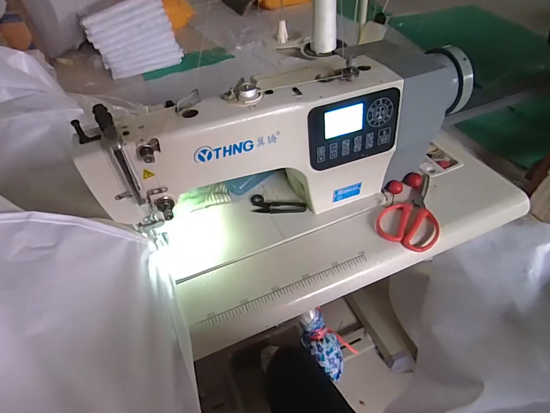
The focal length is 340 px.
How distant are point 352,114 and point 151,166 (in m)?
0.290

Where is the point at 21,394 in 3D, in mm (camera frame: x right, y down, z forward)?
(-287, 213, 389)

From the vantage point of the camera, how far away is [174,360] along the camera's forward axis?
0.465 m

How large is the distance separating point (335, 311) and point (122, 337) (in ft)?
3.415

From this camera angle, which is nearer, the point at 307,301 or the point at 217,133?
the point at 217,133

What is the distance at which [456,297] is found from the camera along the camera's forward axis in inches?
30.91

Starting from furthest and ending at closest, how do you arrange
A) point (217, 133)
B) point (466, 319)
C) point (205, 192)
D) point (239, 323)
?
point (466, 319)
point (205, 192)
point (239, 323)
point (217, 133)

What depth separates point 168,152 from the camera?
1.421ft

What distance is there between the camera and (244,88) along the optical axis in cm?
47.0

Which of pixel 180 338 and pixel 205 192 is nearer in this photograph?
pixel 180 338

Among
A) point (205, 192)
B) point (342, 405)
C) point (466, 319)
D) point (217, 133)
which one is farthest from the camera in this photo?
point (466, 319)

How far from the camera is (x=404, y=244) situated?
1.871 ft

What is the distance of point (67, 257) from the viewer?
47.7 centimetres

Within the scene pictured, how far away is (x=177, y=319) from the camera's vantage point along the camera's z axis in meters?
0.495

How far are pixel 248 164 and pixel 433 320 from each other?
0.614 metres

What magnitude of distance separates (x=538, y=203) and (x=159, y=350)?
68.35 inches

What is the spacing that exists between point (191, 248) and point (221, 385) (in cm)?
70.3

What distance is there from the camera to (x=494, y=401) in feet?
2.074

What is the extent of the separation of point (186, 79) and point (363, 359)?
2344mm

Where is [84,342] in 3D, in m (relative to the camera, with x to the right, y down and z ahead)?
(-0.241, 0.171, 0.435)

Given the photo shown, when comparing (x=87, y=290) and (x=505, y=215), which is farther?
(x=505, y=215)

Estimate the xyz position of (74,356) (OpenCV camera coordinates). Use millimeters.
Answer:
(-246, 184, 422)

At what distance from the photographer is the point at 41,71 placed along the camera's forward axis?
1.305 meters
